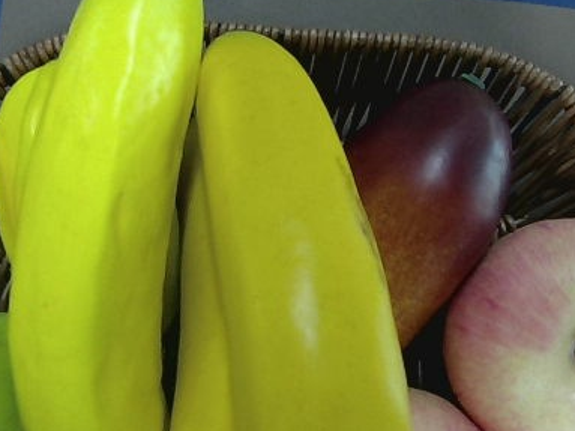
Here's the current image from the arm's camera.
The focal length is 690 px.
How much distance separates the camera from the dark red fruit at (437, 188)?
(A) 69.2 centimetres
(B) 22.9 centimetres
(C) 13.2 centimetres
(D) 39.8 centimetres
(B) 22.9 centimetres
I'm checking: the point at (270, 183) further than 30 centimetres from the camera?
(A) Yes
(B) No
(B) No
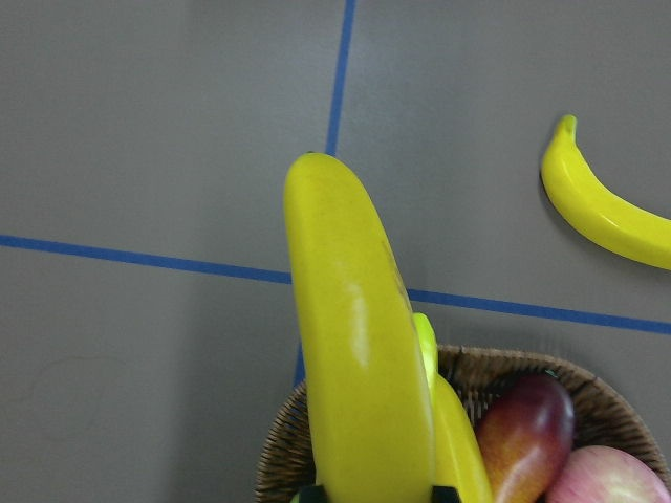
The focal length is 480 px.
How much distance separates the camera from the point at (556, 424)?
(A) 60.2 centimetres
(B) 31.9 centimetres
(B) 31.9 centimetres
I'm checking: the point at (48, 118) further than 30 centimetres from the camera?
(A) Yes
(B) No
(A) Yes
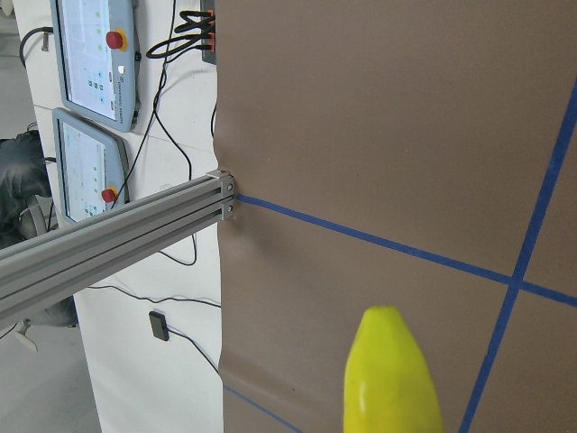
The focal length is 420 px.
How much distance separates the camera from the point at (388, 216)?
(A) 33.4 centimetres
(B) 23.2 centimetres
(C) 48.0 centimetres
(C) 48.0 centimetres
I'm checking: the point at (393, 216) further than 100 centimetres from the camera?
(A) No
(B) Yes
(A) No
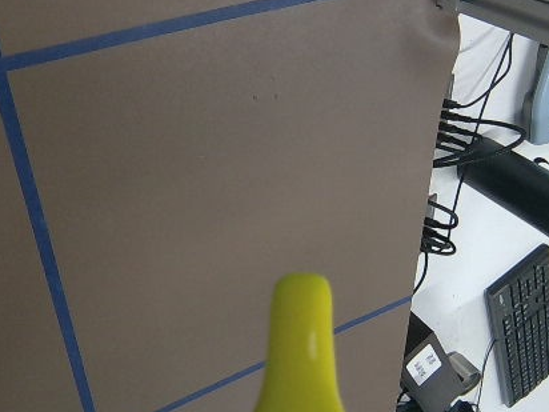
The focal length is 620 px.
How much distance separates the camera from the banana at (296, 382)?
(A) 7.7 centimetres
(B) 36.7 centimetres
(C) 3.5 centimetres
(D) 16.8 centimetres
(D) 16.8 centimetres
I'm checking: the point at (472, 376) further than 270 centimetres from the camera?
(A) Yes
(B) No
(B) No
